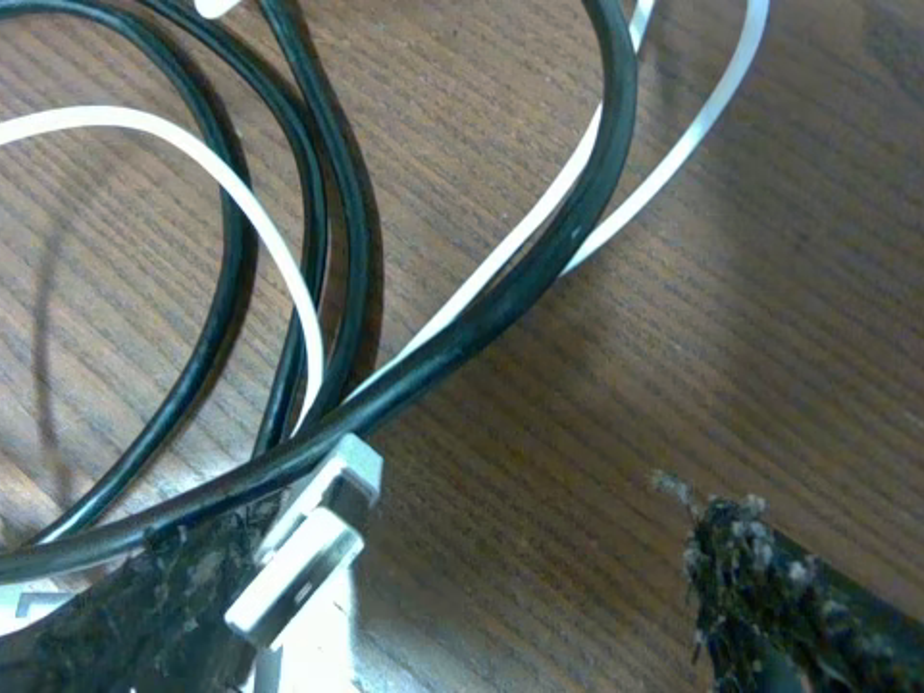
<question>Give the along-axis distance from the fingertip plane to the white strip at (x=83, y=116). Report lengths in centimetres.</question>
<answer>Approx. 7.3 cm</answer>
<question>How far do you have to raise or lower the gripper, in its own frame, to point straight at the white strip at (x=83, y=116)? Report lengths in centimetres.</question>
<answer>Up: 6.0 cm</answer>
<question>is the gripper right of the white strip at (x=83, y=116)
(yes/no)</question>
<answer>Yes</answer>
